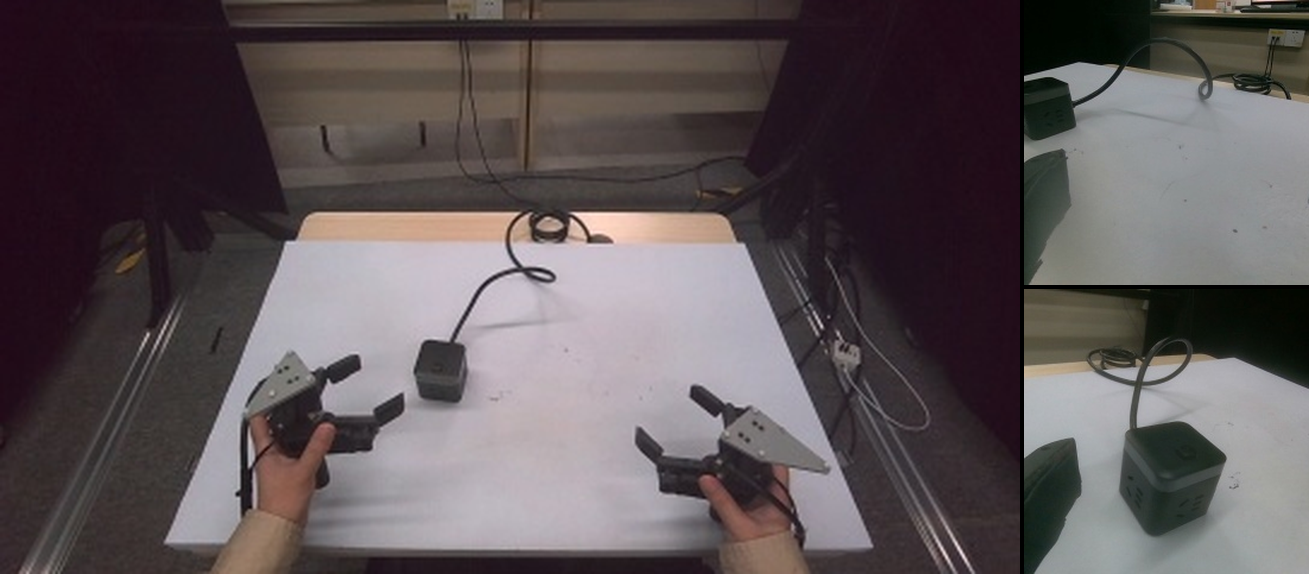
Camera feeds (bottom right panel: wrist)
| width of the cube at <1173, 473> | 7.2cm |
